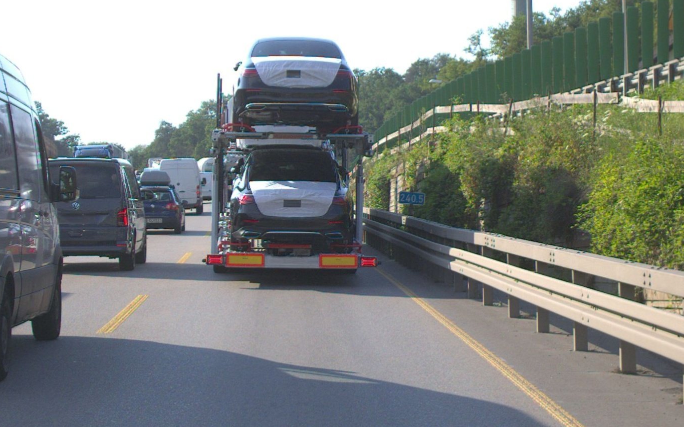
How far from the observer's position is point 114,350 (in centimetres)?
1580

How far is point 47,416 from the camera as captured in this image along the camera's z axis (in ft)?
36.9

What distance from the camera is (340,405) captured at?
1202 cm

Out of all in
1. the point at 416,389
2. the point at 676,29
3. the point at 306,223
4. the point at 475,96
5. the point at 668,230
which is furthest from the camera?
the point at 475,96

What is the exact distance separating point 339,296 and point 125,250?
6.32m

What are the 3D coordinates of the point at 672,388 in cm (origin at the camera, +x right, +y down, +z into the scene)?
(257, 135, 1346)

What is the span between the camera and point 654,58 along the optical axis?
31626mm

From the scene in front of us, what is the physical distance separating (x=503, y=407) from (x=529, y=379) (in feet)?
6.52

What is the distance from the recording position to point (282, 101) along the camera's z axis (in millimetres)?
24576

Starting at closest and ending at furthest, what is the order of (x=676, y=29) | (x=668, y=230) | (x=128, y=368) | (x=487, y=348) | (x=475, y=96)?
(x=128, y=368), (x=487, y=348), (x=668, y=230), (x=676, y=29), (x=475, y=96)

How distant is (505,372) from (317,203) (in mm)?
10521

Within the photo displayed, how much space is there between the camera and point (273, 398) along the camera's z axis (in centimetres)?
1247

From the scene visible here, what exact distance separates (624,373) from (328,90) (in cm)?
1104

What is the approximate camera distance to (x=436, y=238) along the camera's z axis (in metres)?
30.0

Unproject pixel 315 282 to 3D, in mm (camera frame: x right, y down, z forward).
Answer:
(-414, 1066, 26818)

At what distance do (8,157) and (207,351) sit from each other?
4425 mm

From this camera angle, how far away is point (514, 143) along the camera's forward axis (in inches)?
1209

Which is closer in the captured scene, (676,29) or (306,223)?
(306,223)

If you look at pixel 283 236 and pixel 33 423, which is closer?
pixel 33 423

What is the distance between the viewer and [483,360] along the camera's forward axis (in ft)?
50.6

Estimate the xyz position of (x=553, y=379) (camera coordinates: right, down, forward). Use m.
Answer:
(1.70, 1.33, 13.88)

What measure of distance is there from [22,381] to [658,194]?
8.33 meters

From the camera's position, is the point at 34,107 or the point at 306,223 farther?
the point at 306,223
